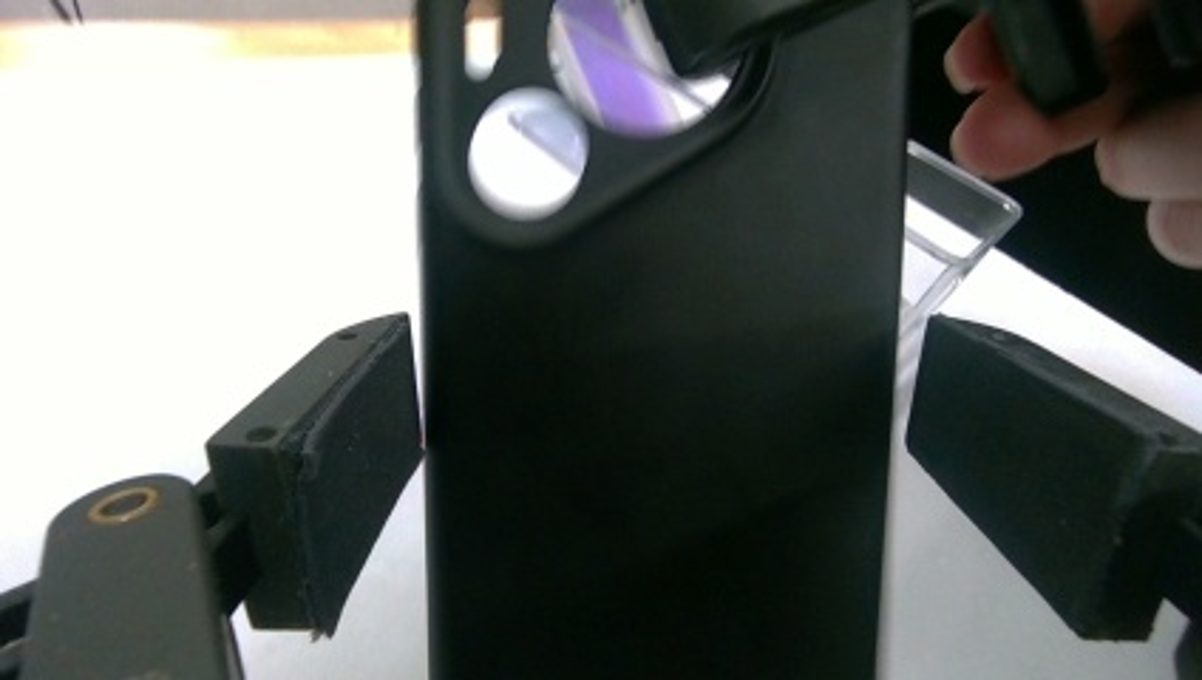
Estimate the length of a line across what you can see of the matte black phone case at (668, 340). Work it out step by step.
Actual span ≈ 6.9 cm
Edge pixels: (423, 340), (894, 340)
Span in pixels = 894 - 423 = 471 px
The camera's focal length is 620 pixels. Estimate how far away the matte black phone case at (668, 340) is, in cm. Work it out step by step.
Depth = focal length * actual span / span in pixels = 620 * 6.9 / 471 = 9.1 cm
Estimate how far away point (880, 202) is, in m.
0.100
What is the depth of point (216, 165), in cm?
26.8
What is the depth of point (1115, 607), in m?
0.066
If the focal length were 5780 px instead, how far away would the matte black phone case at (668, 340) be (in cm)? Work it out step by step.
Depth = focal length * actual span / span in pixels = 5780 * 6.9 / 471 = 84.7 cm
